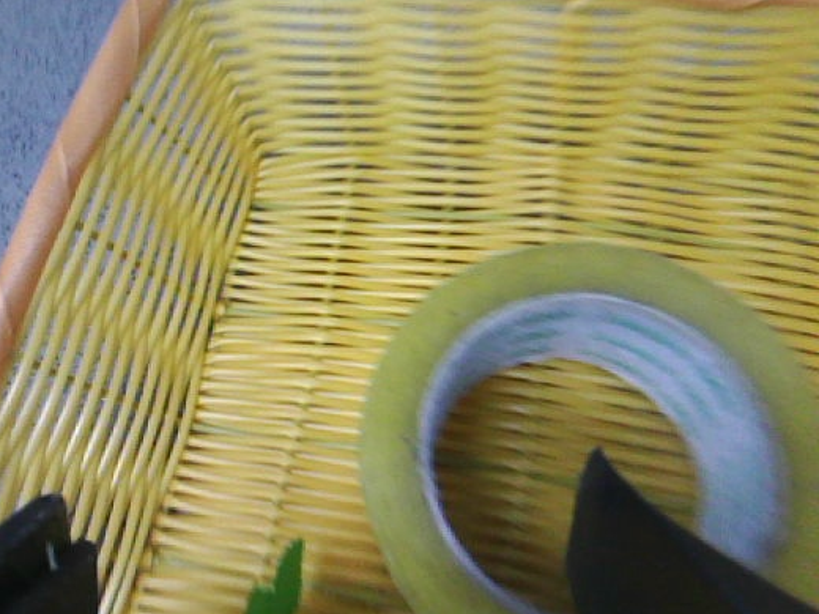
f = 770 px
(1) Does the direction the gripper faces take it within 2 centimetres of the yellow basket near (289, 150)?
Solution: nope
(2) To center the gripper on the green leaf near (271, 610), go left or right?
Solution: left
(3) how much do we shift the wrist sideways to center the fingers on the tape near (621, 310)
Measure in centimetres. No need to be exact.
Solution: right: 8 centimetres
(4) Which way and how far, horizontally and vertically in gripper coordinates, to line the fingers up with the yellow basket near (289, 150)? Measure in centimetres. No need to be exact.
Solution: left: 1 centimetre, up: 3 centimetres
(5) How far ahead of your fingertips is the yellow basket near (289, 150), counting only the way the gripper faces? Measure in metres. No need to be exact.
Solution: 0.19 metres
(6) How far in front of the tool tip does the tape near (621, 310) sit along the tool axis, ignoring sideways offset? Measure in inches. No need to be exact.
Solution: 4 inches
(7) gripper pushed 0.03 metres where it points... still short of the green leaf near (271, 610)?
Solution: yep
